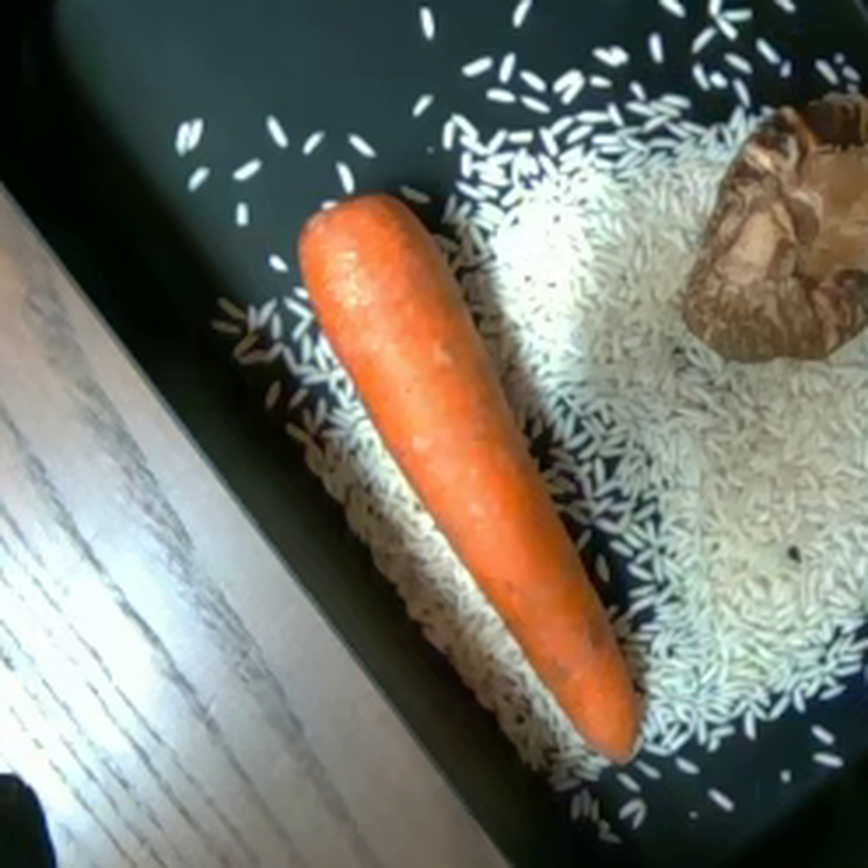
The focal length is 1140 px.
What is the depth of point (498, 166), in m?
0.255
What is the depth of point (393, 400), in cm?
23.1
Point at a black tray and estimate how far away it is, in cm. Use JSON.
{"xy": [117, 5], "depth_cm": 24.5}
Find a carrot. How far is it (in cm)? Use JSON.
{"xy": [376, 271], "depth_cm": 22.5}
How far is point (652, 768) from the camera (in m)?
0.269
